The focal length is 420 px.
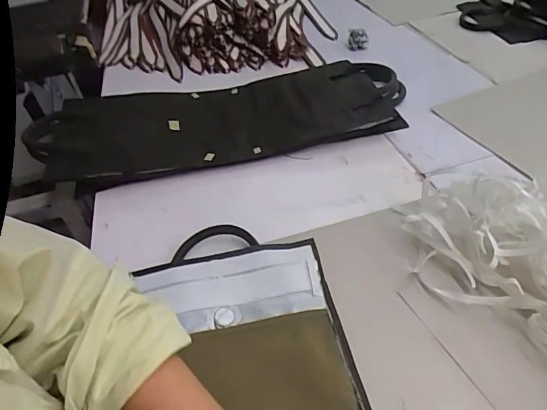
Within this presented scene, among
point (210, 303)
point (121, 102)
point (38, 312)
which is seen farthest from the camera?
point (121, 102)

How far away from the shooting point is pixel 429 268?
0.470 m

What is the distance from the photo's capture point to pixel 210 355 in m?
0.404

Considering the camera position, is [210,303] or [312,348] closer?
[312,348]

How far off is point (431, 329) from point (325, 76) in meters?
0.518

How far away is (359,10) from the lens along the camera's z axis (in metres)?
1.180

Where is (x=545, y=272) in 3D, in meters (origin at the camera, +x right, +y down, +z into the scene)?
(0.262, 0.065, 0.407)

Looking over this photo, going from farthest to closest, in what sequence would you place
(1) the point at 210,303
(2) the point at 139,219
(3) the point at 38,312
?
(2) the point at 139,219
(1) the point at 210,303
(3) the point at 38,312

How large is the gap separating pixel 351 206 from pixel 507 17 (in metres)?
0.720

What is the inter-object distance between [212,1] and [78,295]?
97.0 centimetres

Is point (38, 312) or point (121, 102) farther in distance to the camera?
point (121, 102)

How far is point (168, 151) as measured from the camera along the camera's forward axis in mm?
667

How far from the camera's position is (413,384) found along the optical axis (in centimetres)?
38.7

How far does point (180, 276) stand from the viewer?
0.476 m

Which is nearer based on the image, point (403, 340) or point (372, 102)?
point (403, 340)

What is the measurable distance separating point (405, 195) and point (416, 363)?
234 mm

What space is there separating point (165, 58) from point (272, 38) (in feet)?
0.798

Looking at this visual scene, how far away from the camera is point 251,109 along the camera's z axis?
723 millimetres

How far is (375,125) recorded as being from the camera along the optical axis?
0.660 meters

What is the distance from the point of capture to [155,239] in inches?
22.11

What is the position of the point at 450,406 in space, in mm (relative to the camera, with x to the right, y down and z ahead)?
(155, 177, 370)

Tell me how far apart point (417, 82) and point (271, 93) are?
0.400m

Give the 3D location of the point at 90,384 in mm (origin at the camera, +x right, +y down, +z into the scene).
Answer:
(-137, 134, 316)
